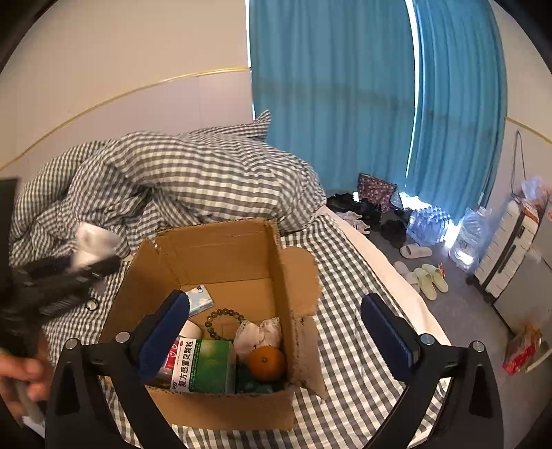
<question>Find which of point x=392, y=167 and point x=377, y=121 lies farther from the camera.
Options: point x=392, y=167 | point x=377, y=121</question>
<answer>point x=392, y=167</answer>
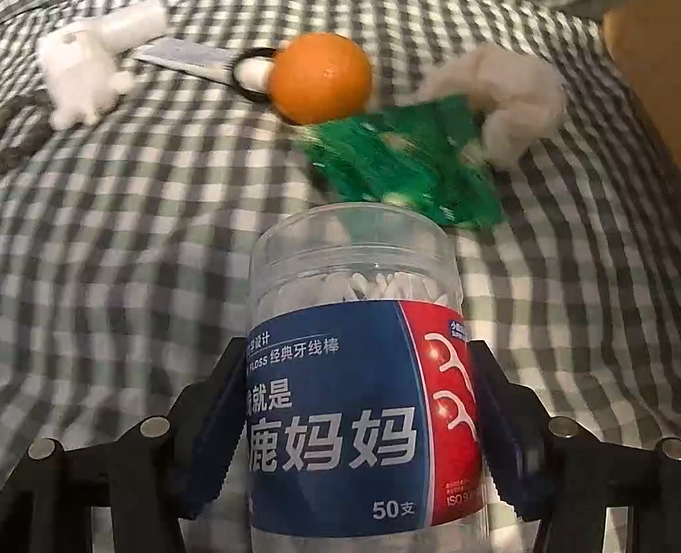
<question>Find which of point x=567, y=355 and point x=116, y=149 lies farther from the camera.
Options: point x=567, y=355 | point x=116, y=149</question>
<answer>point x=116, y=149</answer>
